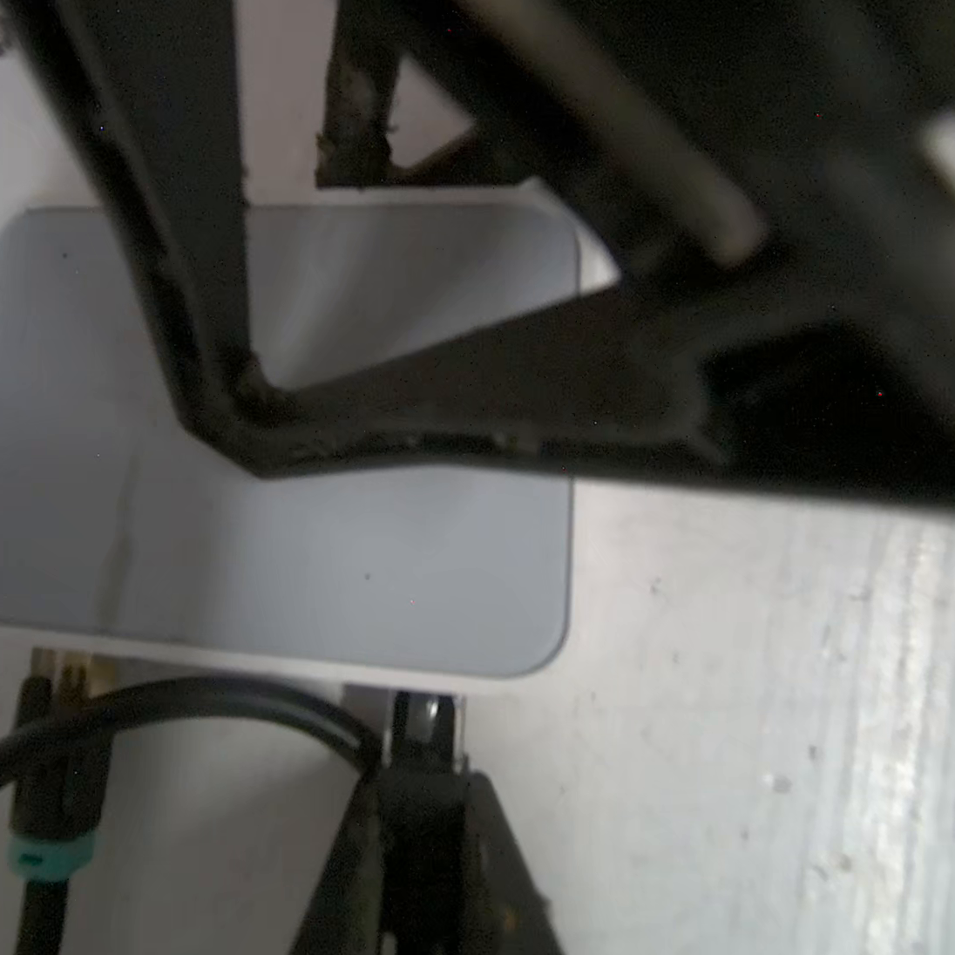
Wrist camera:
[request] How far are the tips of the gripper jaws from the plug at [415, 721]? Use centimetres.
[reply] 1.8 centimeters
